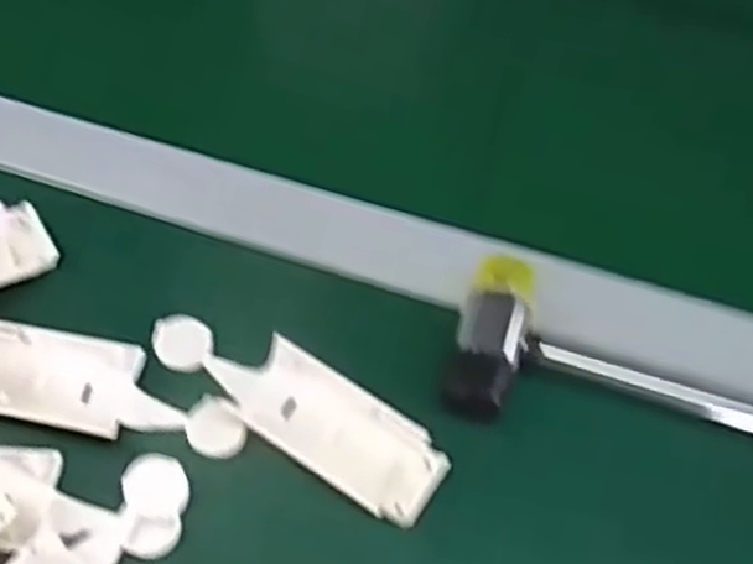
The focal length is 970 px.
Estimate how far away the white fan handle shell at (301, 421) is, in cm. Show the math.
Endpoints: (161, 319), (431, 497)
Physical size: about 13.4 cm
Size in the image = sqrt((431 - 161)^2 + (497 - 319)^2) = 323 px
Distance from the camera = focal length * physical size / size in the image = 970 * 13.4 / 323 = 40.2 cm
